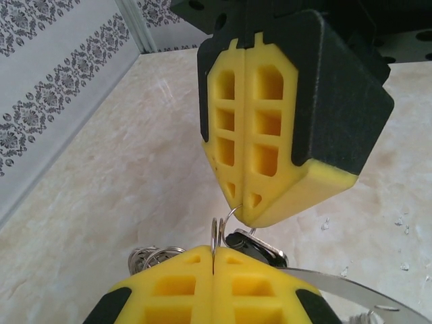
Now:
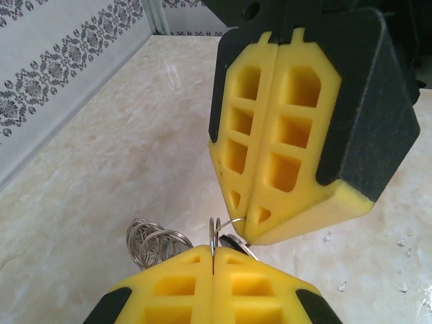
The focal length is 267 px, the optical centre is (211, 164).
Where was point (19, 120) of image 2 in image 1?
[20, 150]
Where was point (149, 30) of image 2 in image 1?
[137, 50]
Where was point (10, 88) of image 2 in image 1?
[9, 120]
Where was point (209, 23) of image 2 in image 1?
[193, 37]
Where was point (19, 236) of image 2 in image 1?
[27, 260]
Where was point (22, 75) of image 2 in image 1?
[19, 106]
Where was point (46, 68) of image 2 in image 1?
[42, 97]
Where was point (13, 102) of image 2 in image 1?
[12, 133]
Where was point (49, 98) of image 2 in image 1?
[47, 126]
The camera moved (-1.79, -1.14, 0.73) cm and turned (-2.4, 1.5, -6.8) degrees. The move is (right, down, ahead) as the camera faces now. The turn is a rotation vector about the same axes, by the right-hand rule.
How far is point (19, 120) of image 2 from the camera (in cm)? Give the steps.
In image 1: (20, 150)
Lens distortion: small
Corrected for the turn = (20, 150) rotated by (2.4, -1.5, 6.8) degrees = (12, 115)
Parallax in x = 12 - 19 = -7 px, too small to triangulate
Estimated depth: about 47.4 cm
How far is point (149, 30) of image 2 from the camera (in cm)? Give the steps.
In image 1: (137, 50)
Lens distortion: small
Corrected for the turn = (137, 50) rotated by (2.4, -1.5, 6.8) degrees = (143, 27)
Parallax in x = 143 - 149 = -6 px, too small to triangulate
Estimated depth: about 74.2 cm
